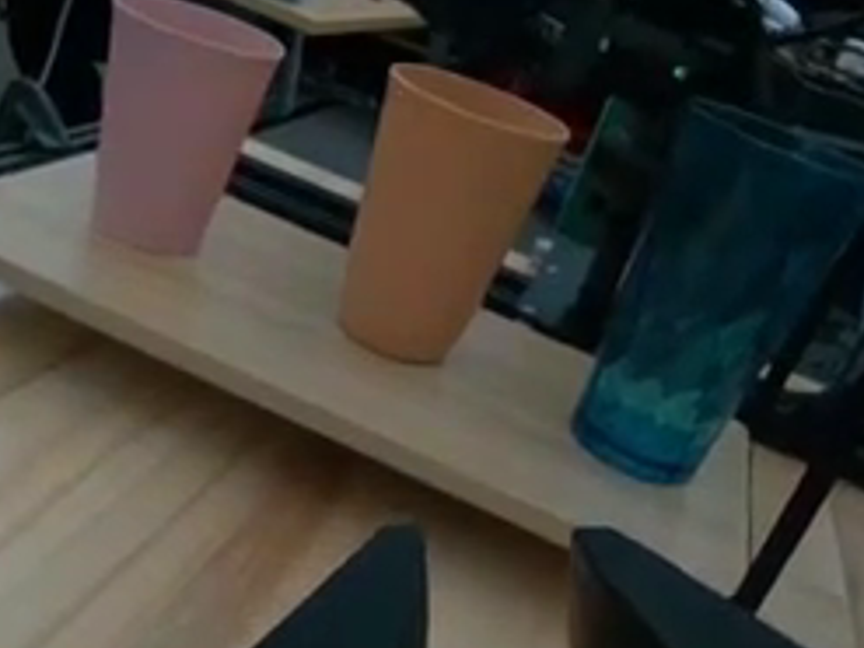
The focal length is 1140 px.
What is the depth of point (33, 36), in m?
2.959
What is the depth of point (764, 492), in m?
0.679
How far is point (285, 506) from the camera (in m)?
0.484
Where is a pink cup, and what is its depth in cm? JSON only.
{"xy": [197, 57], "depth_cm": 50.3}
